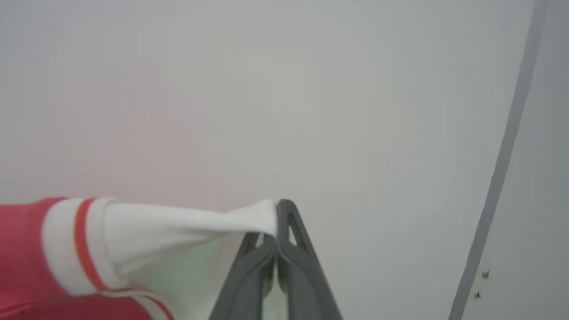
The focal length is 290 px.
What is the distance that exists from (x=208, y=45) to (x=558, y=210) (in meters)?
0.496

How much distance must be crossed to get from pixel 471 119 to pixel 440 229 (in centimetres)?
12.9

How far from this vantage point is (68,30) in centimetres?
23.9

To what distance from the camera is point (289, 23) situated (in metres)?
0.261

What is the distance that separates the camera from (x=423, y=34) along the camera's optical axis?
28.0 centimetres

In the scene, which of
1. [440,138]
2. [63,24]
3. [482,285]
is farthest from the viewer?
[482,285]

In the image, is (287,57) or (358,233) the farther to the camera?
(358,233)

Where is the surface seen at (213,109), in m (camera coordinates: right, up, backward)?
(-0.068, 0.048, -0.270)

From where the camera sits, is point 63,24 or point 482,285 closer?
point 63,24

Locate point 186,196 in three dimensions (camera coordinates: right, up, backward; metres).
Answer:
(-0.102, -0.038, -0.290)

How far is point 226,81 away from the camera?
266 mm

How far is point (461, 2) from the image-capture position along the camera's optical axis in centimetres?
27.7

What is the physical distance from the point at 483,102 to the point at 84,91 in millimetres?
398

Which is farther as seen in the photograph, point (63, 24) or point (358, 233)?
point (358, 233)

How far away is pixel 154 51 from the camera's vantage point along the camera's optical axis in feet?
0.828

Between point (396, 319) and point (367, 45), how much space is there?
336mm

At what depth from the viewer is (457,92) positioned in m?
0.300

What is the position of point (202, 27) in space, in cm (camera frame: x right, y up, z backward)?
(-7.5, 12.0, -25.3)

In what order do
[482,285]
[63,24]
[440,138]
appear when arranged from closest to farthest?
[63,24]
[440,138]
[482,285]

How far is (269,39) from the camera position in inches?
10.32

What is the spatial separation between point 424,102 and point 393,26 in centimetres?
8.2

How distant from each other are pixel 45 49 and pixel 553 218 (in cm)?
63.2

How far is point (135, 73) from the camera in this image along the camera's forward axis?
0.833ft
